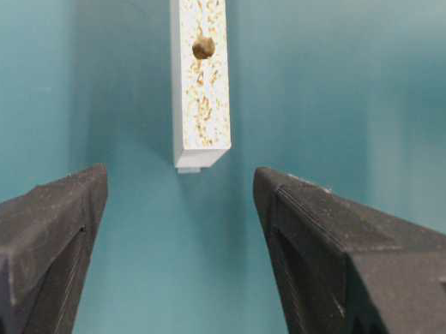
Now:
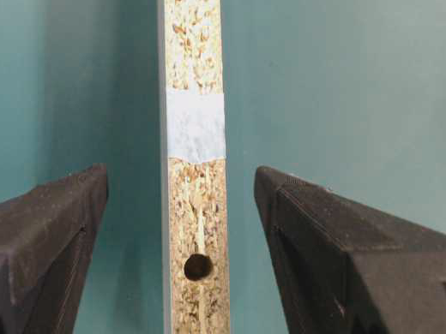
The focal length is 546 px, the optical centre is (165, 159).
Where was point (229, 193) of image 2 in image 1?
[227, 39]
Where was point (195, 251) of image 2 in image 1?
[201, 33]
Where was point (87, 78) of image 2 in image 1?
out of view
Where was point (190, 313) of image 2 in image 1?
[197, 79]
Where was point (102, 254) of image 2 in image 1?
[121, 87]
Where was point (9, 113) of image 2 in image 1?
out of view
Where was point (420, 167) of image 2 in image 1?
[387, 22]
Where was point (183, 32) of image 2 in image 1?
out of view
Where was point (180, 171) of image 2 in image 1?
out of view
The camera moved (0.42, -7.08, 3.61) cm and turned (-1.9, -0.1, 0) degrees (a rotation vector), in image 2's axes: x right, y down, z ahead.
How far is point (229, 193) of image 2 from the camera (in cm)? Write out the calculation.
Match in image 1: (227, 39)
Lens distortion: small
Corrected for the turn = (227, 39) rotated by (1.9, 0.1, 0) degrees = (228, 20)
Shift in y = 20 - 193 = -173 px
Pixels from centre = 20 - 159 = -139 px
Depth = (focal length * move down - pixels from centre * move ahead) / shift = (546 * (-7.08) - (-139) * 3.61) / (-173) = (-3865.68 - (-501.79)) / (-173) = -3363.89 / (-173) = 19.4 cm
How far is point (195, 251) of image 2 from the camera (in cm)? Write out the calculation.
Match in image 1: (201, 33)
Lens distortion: small
Corrected for the turn = (201, 33) rotated by (1.9, 0.1, 0) degrees = (202, 14)
Shift in y = 14 - 251 = -237 px
Pixels from centre = 14 - 159 = -145 px
Depth = (focal length * move down - pixels from centre * move ahead) / shift = (546 * (-7.08) - (-145) * 3.61) / (-237) = (-3865.68 - (-523.45)) / (-237) = -3342.23 / (-237) = 14.1 cm
